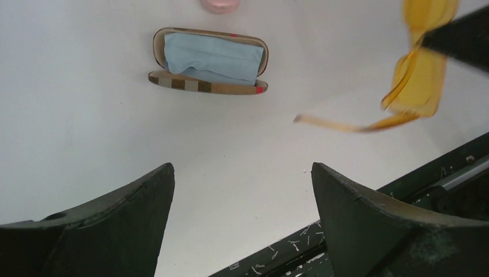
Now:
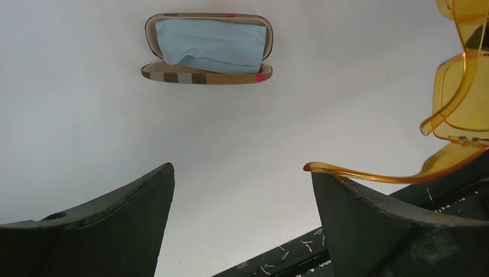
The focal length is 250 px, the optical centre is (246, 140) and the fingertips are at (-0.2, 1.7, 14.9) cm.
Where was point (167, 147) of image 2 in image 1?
[163, 151]
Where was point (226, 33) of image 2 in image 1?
[228, 50]
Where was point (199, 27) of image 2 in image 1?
[204, 43]
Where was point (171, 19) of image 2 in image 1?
[179, 33]
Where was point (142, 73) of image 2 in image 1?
[149, 78]
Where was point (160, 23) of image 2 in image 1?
[168, 36]
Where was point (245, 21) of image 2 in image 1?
[245, 41]
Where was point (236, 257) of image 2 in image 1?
[230, 257]
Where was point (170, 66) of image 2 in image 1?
[174, 74]
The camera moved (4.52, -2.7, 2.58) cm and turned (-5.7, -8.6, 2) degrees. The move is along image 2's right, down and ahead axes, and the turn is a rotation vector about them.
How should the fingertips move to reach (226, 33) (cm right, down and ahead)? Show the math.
Same point in image 1: (228, 50)
Lens distortion: small
With the camera's turn undone = (228, 50) rotated by (5.7, 8.6, -2) degrees = (262, 21)
Parallax in x = 262 - 226 = 36 px
Pixels from centre = 262 - 246 = 16 px
Depth = (focal length * move right - pixels from centre * move ahead) / parallax = (250 * 4.52 - 16 * 2.58) / 36 = (1130 - 41.28) / 36 = 1088.72 / 36 = 30.2 cm
Right of the camera = (x - centre x) * depth / focal length = (226 - 246) * 30.2 / 250 = -2.4 cm
Down from the camera = (y - centre y) * depth / focal length = (33 - 140) * 30.2 / 250 = -12.9 cm
Offset = (right, down, depth) - fingertips = (-2.4, -12.9, 30.2) - (-0.2, 1.7, 14.9) = (-2.2, -14.6, 15.3) cm
Would closing now pinch that exact spot? no
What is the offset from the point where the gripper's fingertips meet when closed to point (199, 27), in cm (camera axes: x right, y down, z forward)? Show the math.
Same point in image 1: (204, 43)
Lens distortion: small
With the camera's turn undone = (204, 43) rotated by (5.7, 8.6, -2) degrees = (237, 16)
Parallax in x = 237 - 199 = 38 px
Pixels from centre = 237 - 246 = -9 px
Depth = (focal length * move right - pixels from centre * move ahead) / parallax = (250 * 4.52 - (-9) * 2.58) / 38 = (1130 - (-23.22)) / 38 = 1153.22 / 38 = 30.3 cm
Right of the camera = (x - centre x) * depth / focal length = (199 - 246) * 30.3 / 250 = -5.7 cm
Down from the camera = (y - centre y) * depth / focal length = (27 - 140) * 30.3 / 250 = -13.7 cm
Offset = (right, down, depth) - fingertips = (-5.7, -13.7, 30.3) - (-0.2, 1.7, 14.9) = (-5.5, -15.4, 15.4) cm
Would closing now pinch that exact spot? no
